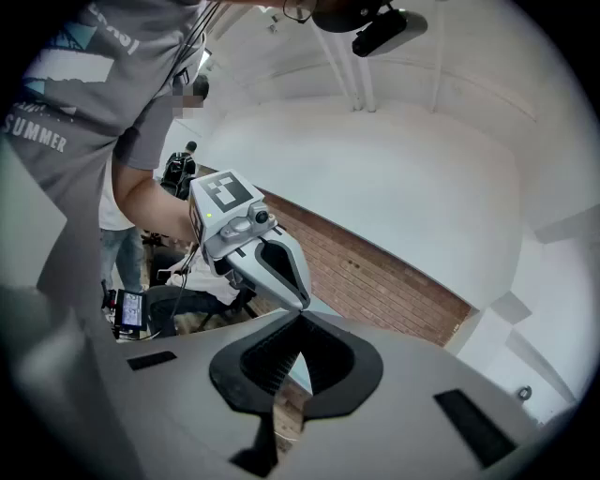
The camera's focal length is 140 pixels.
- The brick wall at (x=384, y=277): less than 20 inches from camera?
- no
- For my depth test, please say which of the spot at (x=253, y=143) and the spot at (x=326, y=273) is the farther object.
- the spot at (x=253, y=143)
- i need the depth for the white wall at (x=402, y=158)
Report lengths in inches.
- 35 inches
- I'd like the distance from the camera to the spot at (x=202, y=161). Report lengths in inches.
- 112 inches
